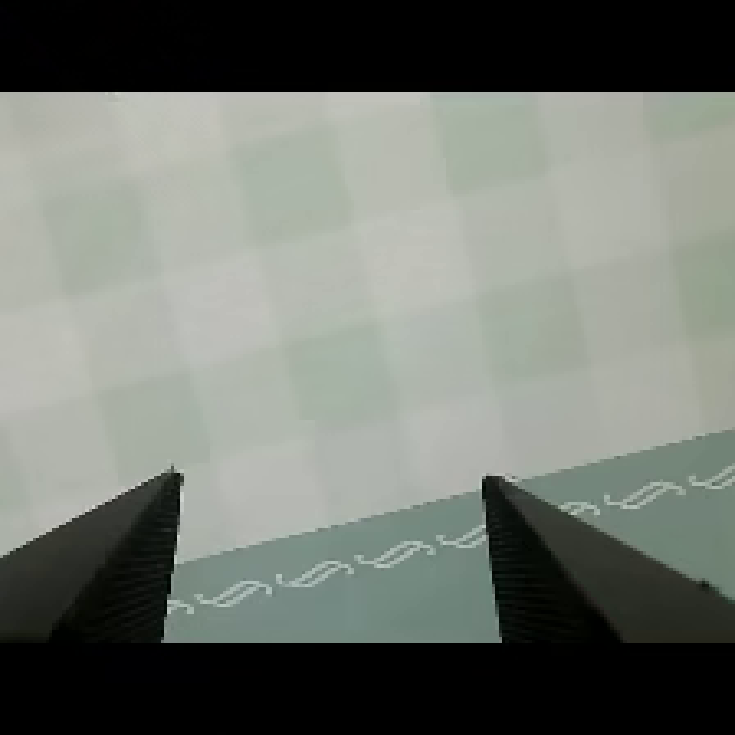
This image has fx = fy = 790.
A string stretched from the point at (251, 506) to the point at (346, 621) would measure 6.2 cm.
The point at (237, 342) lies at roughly 30.6 cm from the camera.
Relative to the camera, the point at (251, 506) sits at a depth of 31.6 cm.
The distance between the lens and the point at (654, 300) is 30.2 cm.
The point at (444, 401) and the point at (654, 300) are 8.9 cm apart.
